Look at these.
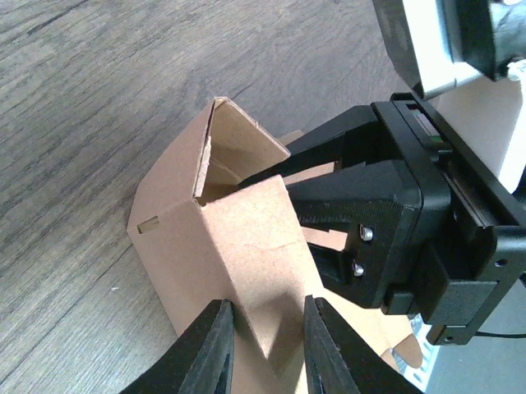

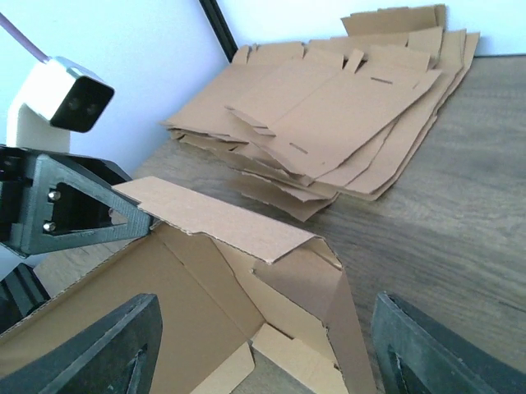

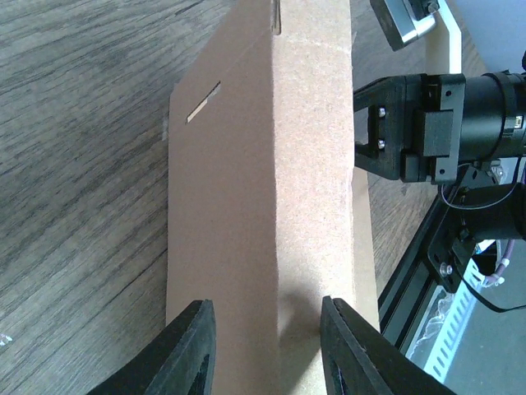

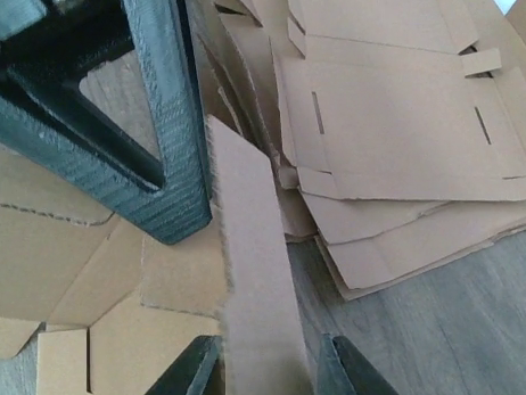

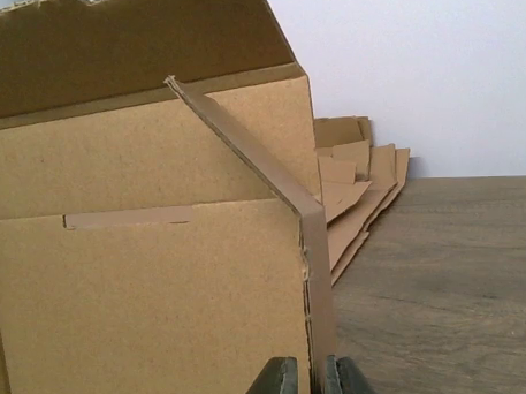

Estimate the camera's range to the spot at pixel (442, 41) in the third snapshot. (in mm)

199 mm

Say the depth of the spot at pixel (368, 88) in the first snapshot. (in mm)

338 mm

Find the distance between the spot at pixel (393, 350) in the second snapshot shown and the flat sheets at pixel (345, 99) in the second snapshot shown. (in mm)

541 mm

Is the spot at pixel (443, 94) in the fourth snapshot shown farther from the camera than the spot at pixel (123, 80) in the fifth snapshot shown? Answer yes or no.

yes

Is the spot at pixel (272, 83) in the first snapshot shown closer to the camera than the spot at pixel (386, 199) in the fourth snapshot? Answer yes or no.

yes

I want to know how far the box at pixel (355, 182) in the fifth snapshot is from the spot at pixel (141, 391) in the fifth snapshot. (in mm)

441 mm

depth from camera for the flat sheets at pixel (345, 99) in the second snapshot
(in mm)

566 mm

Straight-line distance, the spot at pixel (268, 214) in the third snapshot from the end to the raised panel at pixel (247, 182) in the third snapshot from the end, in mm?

18 mm

